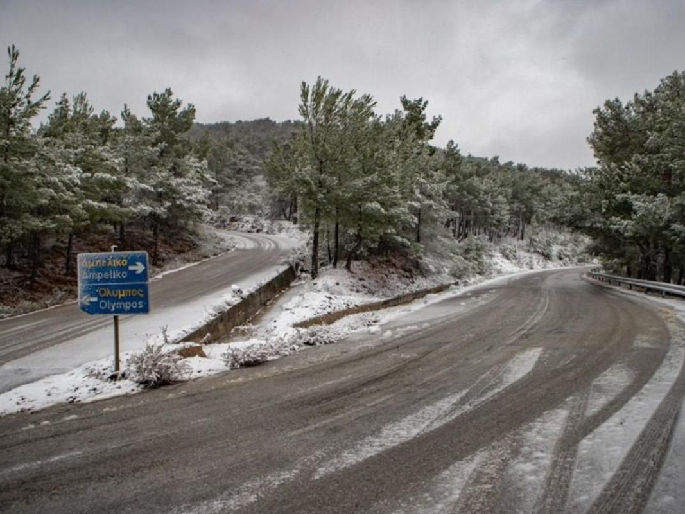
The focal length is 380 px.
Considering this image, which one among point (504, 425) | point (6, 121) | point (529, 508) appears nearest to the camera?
point (529, 508)

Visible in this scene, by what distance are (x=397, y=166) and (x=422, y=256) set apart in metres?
7.55

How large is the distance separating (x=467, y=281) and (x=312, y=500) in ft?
93.0

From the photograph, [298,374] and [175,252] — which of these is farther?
[175,252]

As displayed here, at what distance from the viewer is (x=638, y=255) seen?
25445 millimetres

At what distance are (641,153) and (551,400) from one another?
2270 cm

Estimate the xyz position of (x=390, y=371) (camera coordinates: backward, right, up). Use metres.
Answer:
(-6.14, 0.78, -1.85)

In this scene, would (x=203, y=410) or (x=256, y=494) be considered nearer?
(x=256, y=494)

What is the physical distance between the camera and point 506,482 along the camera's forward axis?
2.95 m

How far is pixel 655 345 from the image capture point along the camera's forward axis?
7.05 metres

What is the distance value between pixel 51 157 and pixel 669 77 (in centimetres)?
2957

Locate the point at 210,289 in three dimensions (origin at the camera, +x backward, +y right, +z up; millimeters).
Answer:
(-18786, -6391, -1578)

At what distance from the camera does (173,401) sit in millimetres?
5157

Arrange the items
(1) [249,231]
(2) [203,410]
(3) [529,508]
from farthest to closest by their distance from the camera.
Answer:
(1) [249,231], (2) [203,410], (3) [529,508]

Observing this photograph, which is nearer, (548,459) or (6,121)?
(548,459)

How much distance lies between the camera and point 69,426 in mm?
4487

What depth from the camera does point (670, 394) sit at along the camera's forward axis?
179 inches

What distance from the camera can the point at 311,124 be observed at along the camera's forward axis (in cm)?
2043

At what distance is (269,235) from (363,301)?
1333 inches

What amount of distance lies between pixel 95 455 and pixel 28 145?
56.0 feet

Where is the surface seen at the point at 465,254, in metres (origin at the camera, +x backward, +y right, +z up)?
(-35.71, 11.61, 0.22)

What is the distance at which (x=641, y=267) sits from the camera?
25026mm

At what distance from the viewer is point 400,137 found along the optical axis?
25.3 m
